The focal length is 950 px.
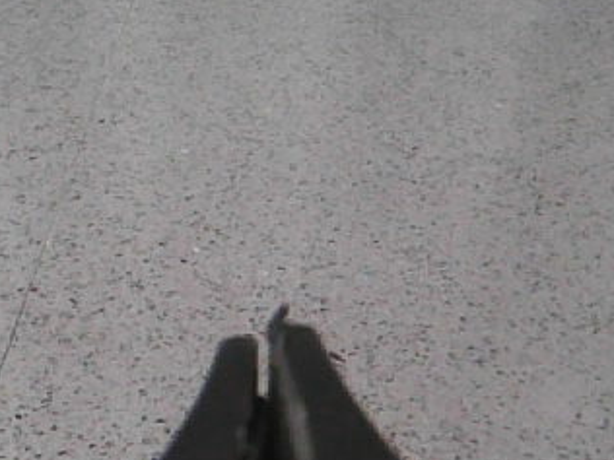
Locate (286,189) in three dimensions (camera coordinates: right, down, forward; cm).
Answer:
(-1.0, -1.9, 45.0)

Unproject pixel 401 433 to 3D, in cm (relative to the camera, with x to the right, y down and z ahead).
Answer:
(3.3, 7.1, 34.8)

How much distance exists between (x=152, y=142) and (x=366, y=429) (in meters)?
0.393

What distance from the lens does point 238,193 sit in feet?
1.461

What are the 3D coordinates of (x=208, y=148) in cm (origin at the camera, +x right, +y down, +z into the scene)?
(-4.9, -4.0, 47.1)

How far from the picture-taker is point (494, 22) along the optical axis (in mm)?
610

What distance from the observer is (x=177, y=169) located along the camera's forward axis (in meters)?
0.454

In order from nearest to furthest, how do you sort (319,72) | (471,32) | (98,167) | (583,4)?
(98,167), (319,72), (471,32), (583,4)

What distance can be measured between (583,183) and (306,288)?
163mm

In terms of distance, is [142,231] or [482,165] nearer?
[142,231]

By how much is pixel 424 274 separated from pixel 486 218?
0.175 feet

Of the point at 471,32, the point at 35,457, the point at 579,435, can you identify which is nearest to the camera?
the point at 35,457

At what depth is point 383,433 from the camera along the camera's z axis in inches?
13.68

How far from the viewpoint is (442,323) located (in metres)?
0.392

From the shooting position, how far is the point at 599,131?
51.8 centimetres

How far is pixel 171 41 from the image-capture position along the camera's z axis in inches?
21.71

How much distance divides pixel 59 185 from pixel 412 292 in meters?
0.167

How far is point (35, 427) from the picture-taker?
0.332 m

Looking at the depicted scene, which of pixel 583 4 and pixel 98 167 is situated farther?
pixel 583 4

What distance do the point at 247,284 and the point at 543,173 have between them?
6.77 inches

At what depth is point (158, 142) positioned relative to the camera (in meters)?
0.471

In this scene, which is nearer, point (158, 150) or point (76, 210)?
point (76, 210)

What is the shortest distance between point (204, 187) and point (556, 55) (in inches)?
10.07
